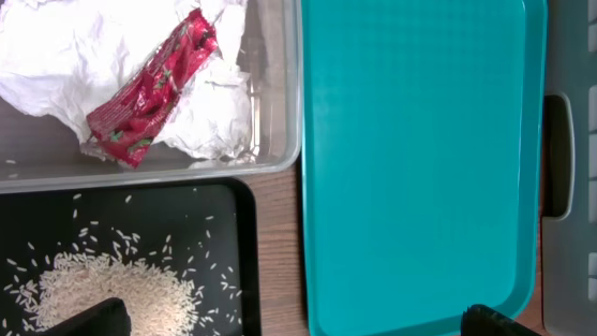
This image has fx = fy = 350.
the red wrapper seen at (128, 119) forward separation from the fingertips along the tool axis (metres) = 0.17
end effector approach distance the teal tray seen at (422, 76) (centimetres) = 32
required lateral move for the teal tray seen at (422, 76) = right
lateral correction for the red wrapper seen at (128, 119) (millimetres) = 117 to the left
